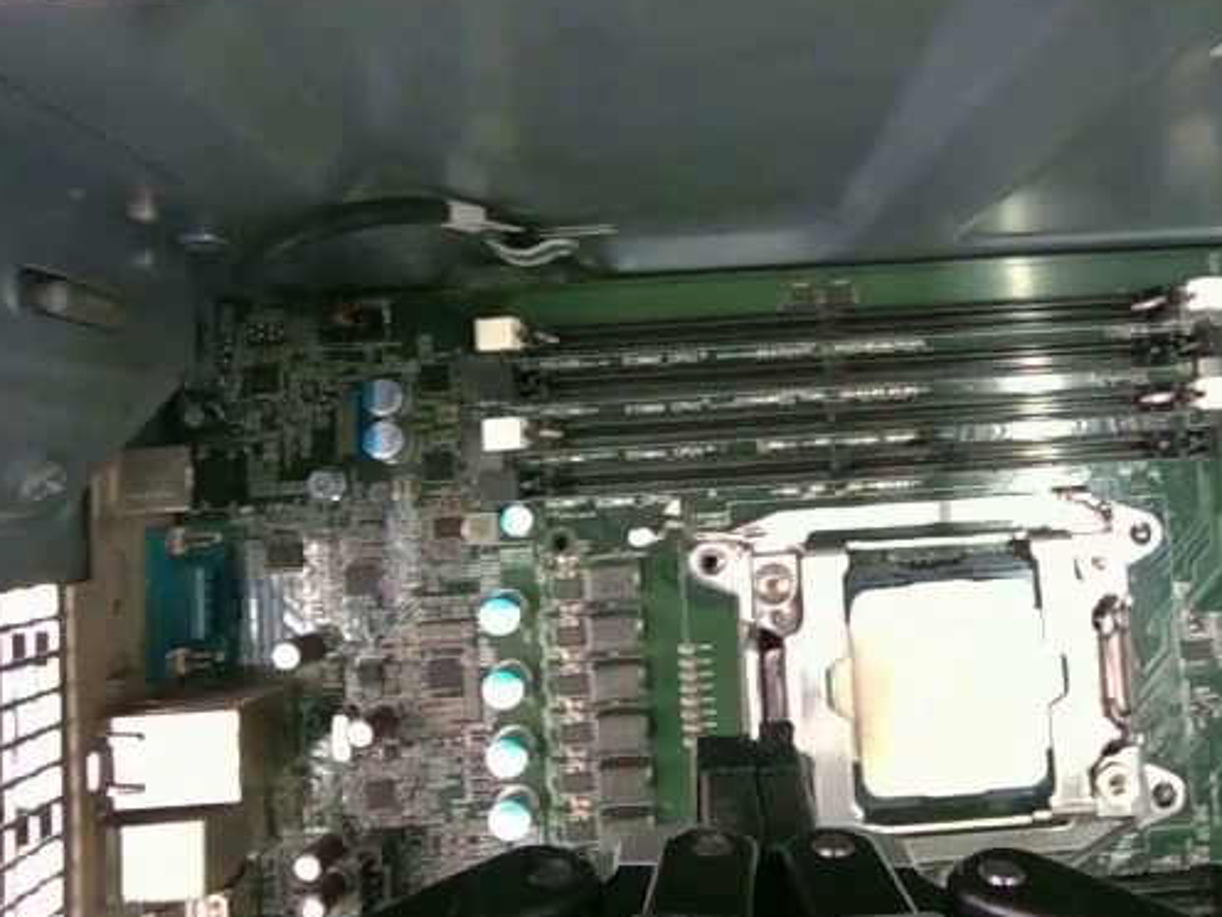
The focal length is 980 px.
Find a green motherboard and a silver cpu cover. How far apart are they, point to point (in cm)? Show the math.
Green motherboard: pixel (459, 491), depth ~ 21.0 cm
Silver cpu cover: pixel (939, 642), depth ~ 20.3 cm
Gap in the image plane ~ 10.6 cm
Depth gap = 21.0 - 20.3 = 0.7 cm
Straight-line distance = sqrt(gap in the image plane**2 + depth gap**2) = sqrt(10.6**2 + 0.7**2) = 10.6 cm
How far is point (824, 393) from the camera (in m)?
0.21
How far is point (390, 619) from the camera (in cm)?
20.8
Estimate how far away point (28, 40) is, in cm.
9.5
